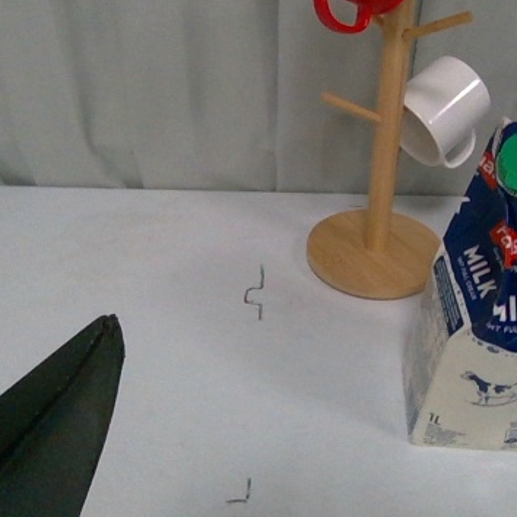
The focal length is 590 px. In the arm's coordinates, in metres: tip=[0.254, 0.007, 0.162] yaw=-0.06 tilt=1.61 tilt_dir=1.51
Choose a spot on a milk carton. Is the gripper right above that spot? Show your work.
Milk carton: at (487, 307)
Spot straight below the gripper: below the picture
Gap right in the picture ≈ 0.094 m
Gap up in the picture ≈ 0.162 m
Picture right, in the arm's axes = (cos(yaw), sin(yaw)) = (cos(-0.06), sin(-0.06)) = (0.998, -0.060)
Picture up, in the arm's axes = (-sin(yaw), cos(yaw)) = (0.060, 0.998)
Move = gap right × picture right + gap up × picture up = 0.094 × (0.998, -0.060) + 0.162 × (0.060, 0.998) = (0.104, 0.156) m
Goal = tip + move = (0.254, 0.007) + (0.104, 0.156) = (0.358, 0.163) m
Length of the move = √(0.104² + 0.156²) = 0.187 m
Lined up (within 0.02 m)? 0.187 ≥ 0.02, so no
